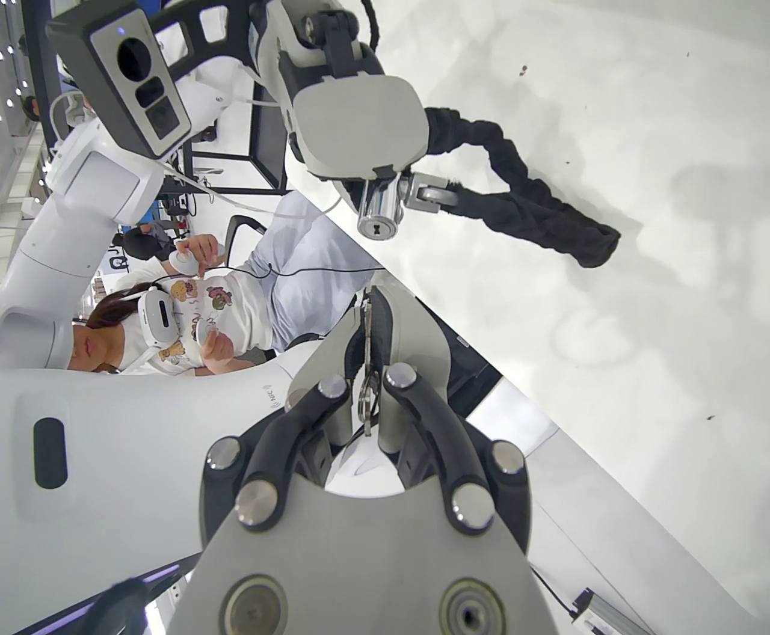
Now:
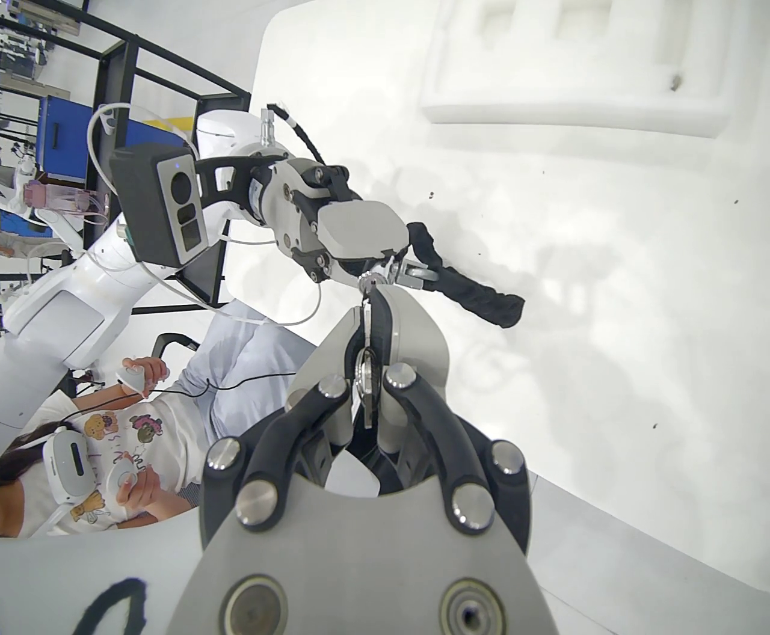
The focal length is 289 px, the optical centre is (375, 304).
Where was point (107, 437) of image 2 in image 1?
[189, 300]
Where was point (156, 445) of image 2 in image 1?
[226, 313]
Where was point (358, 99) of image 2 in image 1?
out of view
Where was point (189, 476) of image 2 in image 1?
[253, 342]
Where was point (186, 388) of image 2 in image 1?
[253, 269]
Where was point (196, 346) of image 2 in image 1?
[263, 230]
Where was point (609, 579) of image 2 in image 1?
[608, 527]
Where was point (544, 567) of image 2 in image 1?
[548, 495]
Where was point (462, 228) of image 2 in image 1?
[555, 126]
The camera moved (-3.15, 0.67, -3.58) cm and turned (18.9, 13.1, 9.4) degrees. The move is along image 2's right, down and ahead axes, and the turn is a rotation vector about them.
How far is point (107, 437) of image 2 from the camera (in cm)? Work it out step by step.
Same point in image 1: (189, 300)
Lens distortion: too large to triangulate
Depth by eye: about 67.5 cm
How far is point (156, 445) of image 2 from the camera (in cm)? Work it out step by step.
Same point in image 1: (226, 313)
Lens distortion: too large to triangulate
Depth by eye: about 72.2 cm
